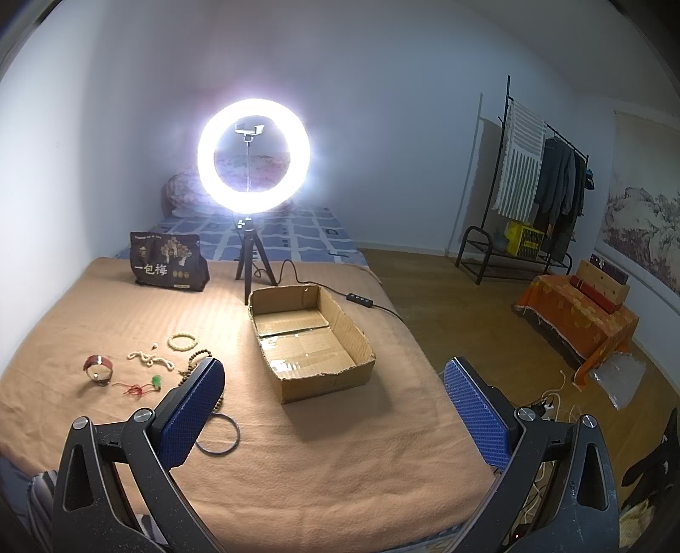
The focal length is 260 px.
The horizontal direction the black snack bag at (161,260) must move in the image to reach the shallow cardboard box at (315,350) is right.
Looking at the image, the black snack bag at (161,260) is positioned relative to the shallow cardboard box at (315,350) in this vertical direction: up.
